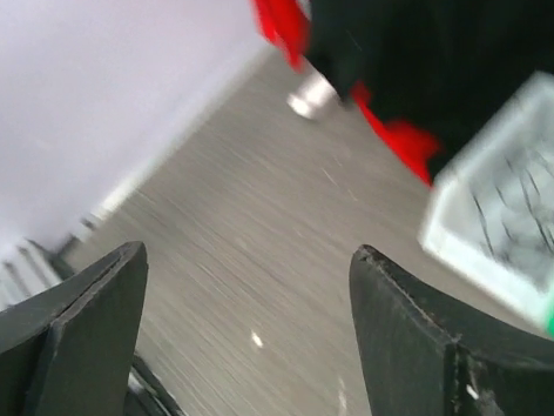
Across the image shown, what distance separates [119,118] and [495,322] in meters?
0.74

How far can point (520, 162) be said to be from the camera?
483mm

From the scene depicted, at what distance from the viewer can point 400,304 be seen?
3.93 inches

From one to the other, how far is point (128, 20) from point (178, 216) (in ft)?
0.96

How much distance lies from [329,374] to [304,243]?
145 mm

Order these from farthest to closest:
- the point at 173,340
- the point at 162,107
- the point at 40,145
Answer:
the point at 162,107 → the point at 40,145 → the point at 173,340

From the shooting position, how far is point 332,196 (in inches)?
22.91

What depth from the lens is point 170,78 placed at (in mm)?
792

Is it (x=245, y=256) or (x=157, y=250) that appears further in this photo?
(x=157, y=250)

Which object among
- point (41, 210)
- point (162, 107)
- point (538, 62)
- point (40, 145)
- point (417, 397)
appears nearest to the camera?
point (417, 397)

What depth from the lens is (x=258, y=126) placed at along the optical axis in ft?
2.28

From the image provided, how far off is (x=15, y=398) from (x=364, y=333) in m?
0.09

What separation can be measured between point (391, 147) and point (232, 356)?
286 millimetres

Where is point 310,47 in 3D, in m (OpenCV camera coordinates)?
(0.022, -0.108, 0.342)

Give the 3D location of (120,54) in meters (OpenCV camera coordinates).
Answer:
(-0.228, -0.222, 0.720)

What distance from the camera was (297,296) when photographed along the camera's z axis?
529 millimetres

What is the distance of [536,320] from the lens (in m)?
0.40

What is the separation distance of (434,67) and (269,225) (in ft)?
0.85

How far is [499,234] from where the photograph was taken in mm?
478

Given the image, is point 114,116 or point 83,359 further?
point 114,116

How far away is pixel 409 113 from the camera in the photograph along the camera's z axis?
504 mm

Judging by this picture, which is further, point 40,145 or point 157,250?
point 40,145

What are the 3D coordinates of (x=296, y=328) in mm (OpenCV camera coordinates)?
(19, 119, 509)
